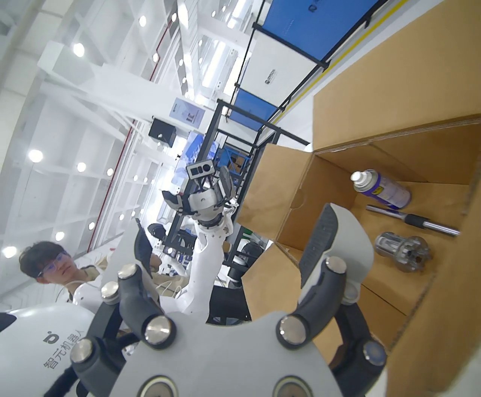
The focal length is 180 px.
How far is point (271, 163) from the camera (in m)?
0.458
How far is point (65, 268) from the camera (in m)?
0.788
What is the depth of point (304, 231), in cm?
44.2
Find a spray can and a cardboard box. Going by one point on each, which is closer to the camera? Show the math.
Spray can: at (369, 182), depth: about 30.3 cm
Cardboard box: at (401, 113), depth: about 20.2 cm
Compare the depths: 20.2 < 30.3
Answer: cardboard box
